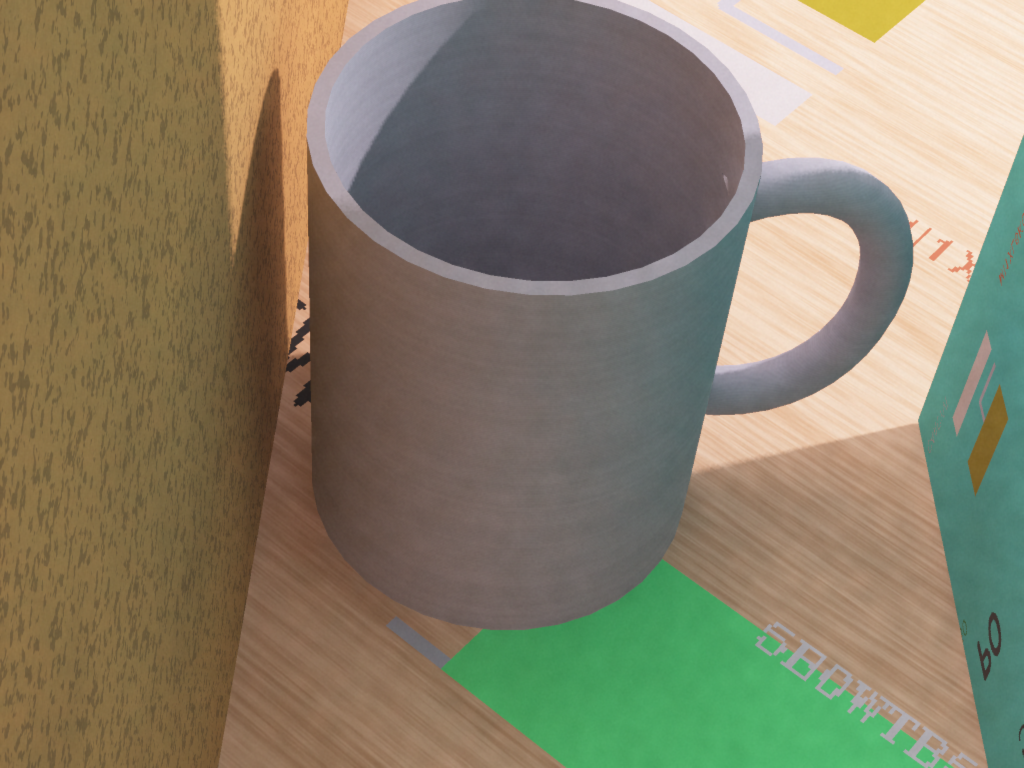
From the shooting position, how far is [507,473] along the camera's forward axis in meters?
0.327

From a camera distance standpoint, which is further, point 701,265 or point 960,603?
point 960,603

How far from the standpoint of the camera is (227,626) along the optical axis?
0.338 metres

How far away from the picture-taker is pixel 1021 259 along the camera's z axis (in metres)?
0.342

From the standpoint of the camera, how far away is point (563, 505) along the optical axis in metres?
0.336

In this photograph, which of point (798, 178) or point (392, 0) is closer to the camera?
point (798, 178)

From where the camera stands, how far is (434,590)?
358mm

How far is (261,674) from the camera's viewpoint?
35.5cm

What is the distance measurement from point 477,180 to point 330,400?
5.9 cm

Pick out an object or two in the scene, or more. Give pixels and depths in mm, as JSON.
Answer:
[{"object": "mug", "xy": [544, 388], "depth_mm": 310}]

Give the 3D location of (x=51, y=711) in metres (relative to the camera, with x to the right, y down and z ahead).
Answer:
(-0.047, 0.033, 0.193)

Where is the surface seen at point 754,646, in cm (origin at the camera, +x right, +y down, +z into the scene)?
(4.7, 5.1, 36.6)

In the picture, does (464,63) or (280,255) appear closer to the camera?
(464,63)

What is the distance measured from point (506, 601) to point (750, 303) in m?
0.105

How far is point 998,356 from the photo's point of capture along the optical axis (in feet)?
1.159

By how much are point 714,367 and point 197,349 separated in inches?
4.29

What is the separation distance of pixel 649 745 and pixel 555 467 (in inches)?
2.38

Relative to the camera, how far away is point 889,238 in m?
0.343
